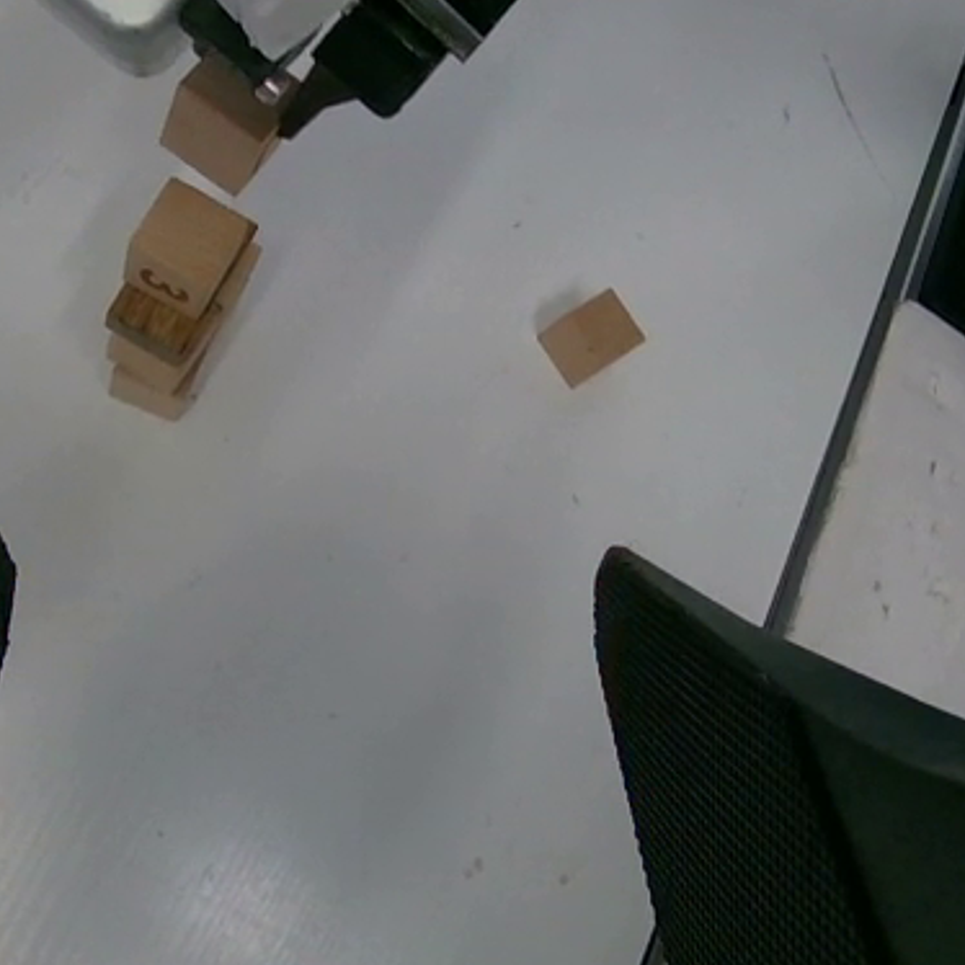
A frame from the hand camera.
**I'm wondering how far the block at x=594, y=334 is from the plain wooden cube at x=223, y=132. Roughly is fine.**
roughly 0.22m

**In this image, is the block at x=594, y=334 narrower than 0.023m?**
no

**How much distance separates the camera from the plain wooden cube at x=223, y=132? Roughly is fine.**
Approximately 0.30m.

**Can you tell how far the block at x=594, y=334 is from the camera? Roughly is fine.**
0.45m from the camera.

